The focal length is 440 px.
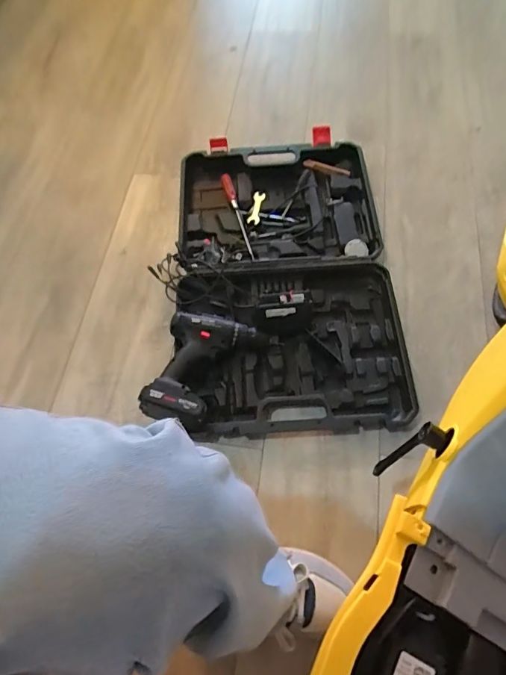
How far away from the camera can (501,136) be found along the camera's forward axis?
1.029 meters

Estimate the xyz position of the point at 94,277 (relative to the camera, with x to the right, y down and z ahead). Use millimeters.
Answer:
(-342, -130, 942)

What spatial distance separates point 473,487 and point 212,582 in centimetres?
31.3

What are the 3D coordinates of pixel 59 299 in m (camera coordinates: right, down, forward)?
(-0.409, -0.080, 0.922)

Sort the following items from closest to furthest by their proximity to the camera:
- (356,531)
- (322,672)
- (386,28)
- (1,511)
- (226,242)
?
(1,511)
(322,672)
(356,531)
(226,242)
(386,28)

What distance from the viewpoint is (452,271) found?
895mm

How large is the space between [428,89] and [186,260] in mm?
788

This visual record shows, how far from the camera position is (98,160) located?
111.9 centimetres

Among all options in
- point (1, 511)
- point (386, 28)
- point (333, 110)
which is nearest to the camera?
point (1, 511)

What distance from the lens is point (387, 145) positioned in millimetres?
1036

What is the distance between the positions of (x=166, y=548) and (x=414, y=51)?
4.628ft

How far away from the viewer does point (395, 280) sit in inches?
34.62

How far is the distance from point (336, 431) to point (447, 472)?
316 millimetres

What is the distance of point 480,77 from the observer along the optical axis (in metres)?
1.162

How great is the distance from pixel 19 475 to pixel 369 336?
68.3 centimetres

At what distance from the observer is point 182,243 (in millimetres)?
909

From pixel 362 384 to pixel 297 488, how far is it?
0.214m

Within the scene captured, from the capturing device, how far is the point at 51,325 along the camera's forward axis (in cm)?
90.1

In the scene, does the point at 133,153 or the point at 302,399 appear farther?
the point at 133,153

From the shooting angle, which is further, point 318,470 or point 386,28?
point 386,28

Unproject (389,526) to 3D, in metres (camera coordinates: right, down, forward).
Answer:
(0.139, 0.193, 0.445)

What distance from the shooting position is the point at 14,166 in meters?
1.113

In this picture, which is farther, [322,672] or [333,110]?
[333,110]
